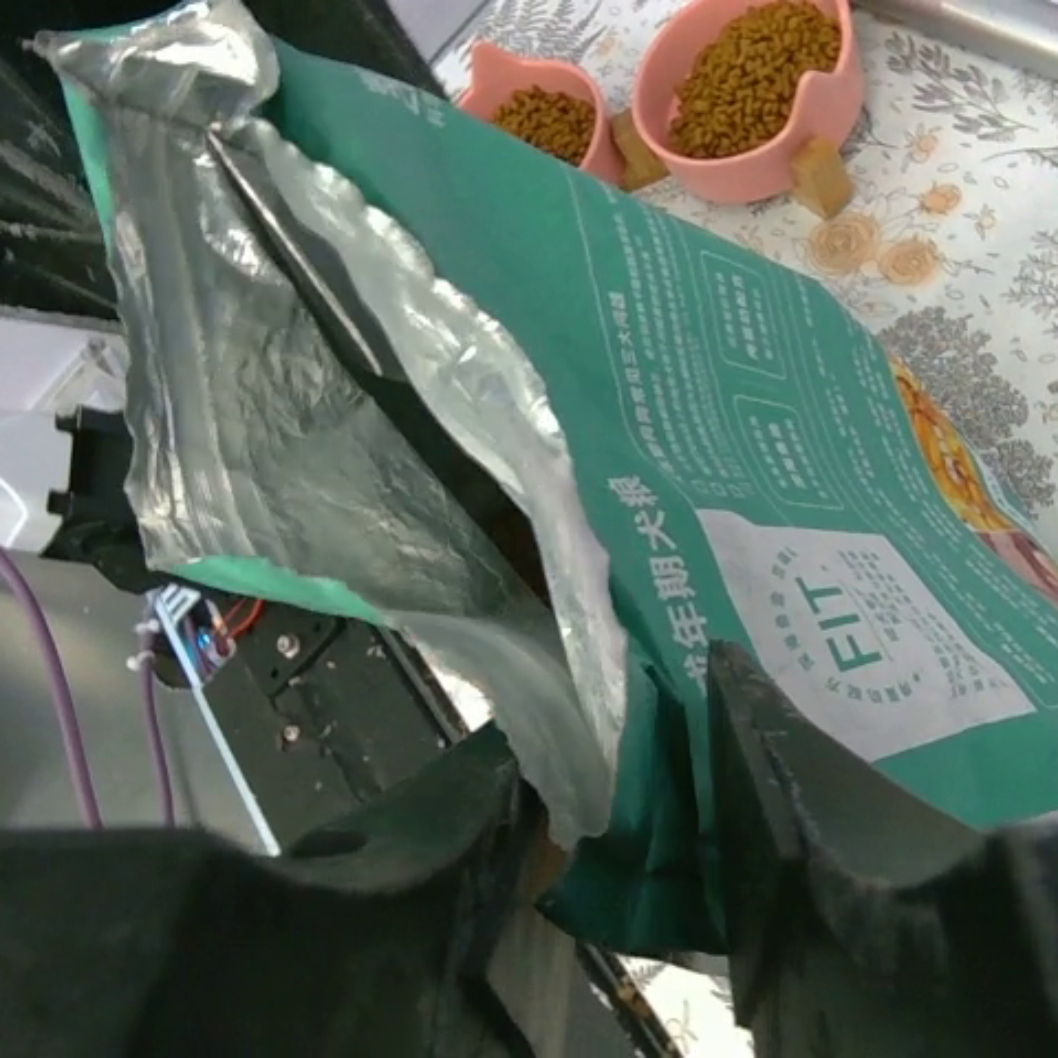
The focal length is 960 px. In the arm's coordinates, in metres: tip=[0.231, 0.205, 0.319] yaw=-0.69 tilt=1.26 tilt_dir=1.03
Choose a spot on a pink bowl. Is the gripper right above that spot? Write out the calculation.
Pink bowl: at (746, 177)
Going straight down, the gripper lands at: (649, 656)
Gap right in the image ≈ -0.067 m, after correcting for the viewing angle (in raw pixels, the point is right of the landing spot)
Gap up in the image ≈ 0.328 m
Image right, in the arm's axes = (cos(yaw), sin(yaw)) = (cos(-0.69), sin(-0.69)) = (0.771, -0.637)
Image up, in the arm's axes = (-sin(yaw), cos(yaw)) = (0.637, 0.771)
Move = gap right × image right + gap up × image up = -0.067 × (0.771, -0.637) + 0.328 × (0.637, 0.771) = (0.157, 0.296) m
Goal = tip + move = (0.231, 0.205) + (0.157, 0.296) = (0.388, 0.501) m
Distance to move = √(0.157² + 0.296²) = 0.335 m
Lined up (within 0.02 m)? 0.335 ≥ 0.02, so no
